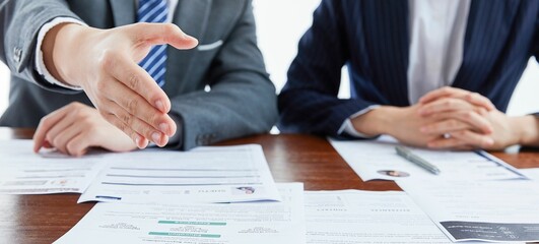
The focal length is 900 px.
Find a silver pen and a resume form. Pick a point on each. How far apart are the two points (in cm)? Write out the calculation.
Silver pen: pixel (416, 160), depth ≈ 110.7 cm
Resume form: pixel (186, 177), depth ≈ 101.1 cm
Difference in the image plane ≈ 27.6 cm
Depth difference = 110.7 − 101.1 = 9.6 cm
Straight-line distance = √(difference in the image plane² + depth difference²) = √(27.6² + 9.6²) = 29.2 cm
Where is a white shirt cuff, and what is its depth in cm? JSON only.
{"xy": [40, 52], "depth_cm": 103.5}
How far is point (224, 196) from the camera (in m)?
0.94
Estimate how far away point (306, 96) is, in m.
1.40
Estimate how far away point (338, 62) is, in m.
1.49
